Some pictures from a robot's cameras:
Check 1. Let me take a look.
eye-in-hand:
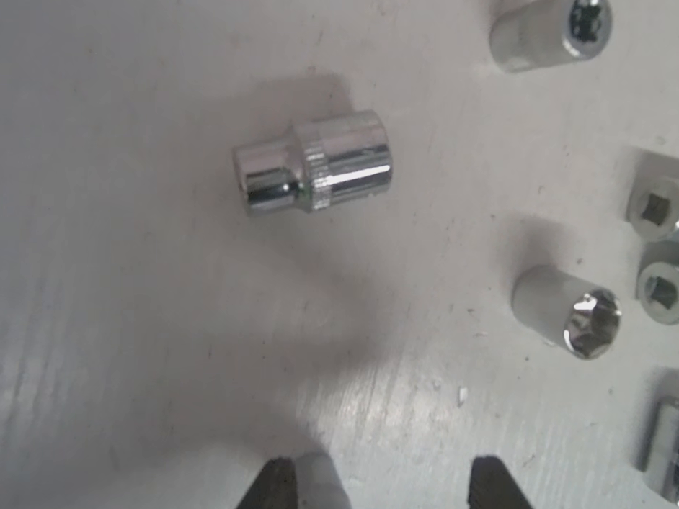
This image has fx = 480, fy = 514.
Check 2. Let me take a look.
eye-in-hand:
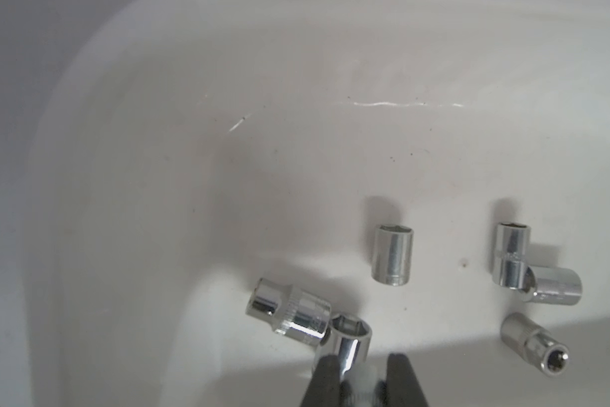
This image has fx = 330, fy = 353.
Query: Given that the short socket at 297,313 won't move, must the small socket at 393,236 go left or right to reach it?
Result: left
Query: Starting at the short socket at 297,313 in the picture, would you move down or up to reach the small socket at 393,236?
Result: up
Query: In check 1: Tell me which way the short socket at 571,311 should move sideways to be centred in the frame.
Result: left
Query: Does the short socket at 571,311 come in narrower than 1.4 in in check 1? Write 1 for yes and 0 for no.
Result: 1
